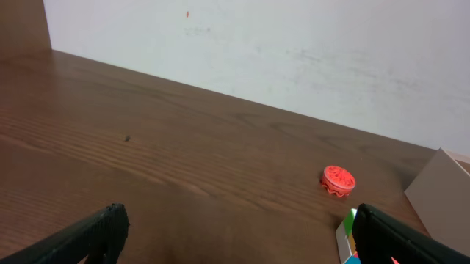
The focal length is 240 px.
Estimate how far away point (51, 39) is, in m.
0.599
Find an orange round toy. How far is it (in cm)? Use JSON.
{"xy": [338, 180], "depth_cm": 37.7}
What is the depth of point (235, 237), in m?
0.280
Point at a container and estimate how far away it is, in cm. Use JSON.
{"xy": [440, 191], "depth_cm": 35.0}
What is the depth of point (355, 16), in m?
0.488
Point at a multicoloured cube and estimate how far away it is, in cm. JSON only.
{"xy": [346, 234], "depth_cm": 28.6}
